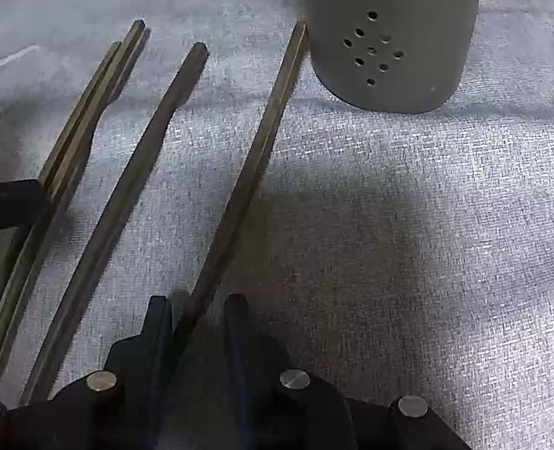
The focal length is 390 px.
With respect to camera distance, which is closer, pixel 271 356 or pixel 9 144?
pixel 271 356

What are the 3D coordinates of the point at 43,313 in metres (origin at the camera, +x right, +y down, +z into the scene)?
(-0.092, 0.038, 0.132)

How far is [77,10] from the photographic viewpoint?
9.47 inches

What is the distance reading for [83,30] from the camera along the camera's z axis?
22.4 cm

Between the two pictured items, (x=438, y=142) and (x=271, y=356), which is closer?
(x=271, y=356)

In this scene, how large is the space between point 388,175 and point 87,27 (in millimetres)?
227

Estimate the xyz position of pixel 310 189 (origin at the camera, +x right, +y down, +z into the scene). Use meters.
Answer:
(0.013, -0.013, 0.145)

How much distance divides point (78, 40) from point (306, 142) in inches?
7.29

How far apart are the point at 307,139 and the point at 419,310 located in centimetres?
7.9

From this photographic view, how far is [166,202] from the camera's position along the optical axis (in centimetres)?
14.9

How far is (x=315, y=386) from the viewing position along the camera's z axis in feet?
0.263

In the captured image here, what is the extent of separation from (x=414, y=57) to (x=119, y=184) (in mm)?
128

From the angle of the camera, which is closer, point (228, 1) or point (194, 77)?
point (194, 77)

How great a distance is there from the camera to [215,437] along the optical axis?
11.0 centimetres

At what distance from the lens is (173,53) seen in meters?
0.192

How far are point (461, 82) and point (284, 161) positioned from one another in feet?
0.318

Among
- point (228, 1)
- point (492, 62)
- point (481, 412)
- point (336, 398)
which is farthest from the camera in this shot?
point (228, 1)

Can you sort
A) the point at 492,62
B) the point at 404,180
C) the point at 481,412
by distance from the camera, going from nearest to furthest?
the point at 481,412 → the point at 404,180 → the point at 492,62

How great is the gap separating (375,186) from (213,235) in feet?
0.208

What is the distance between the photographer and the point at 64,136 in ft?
0.535

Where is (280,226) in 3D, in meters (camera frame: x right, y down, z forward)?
(0.001, 0.000, 0.140)

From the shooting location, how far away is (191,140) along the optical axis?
0.161 metres

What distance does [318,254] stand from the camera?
13.4 centimetres
